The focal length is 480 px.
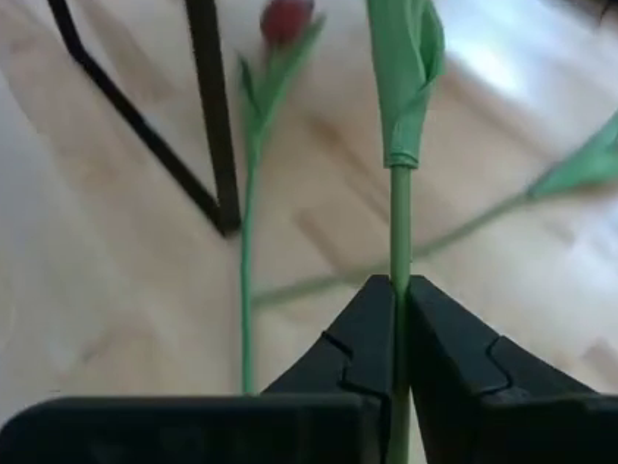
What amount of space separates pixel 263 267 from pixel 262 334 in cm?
3.6

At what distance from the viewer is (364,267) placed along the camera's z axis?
10.04 inches

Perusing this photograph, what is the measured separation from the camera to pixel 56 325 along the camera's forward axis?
0.23 metres

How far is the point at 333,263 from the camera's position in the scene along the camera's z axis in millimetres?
256

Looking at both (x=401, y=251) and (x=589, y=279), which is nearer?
(x=401, y=251)

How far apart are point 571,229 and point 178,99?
0.27 metres

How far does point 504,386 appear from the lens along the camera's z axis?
0.06m

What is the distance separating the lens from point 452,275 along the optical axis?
254 mm

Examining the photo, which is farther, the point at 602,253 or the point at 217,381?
the point at 602,253

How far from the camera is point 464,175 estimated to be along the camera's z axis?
29.5 centimetres

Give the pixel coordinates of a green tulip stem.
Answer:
(400, 209)

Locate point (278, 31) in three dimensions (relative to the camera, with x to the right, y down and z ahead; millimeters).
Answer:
(-22, -144, 342)

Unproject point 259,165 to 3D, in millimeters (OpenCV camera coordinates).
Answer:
(-29, -41, 293)

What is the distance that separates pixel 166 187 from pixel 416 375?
0.22 m

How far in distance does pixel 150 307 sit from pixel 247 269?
49 millimetres

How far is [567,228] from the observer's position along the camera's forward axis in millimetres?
274

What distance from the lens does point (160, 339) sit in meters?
0.23

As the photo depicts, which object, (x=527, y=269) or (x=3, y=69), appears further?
(x=3, y=69)
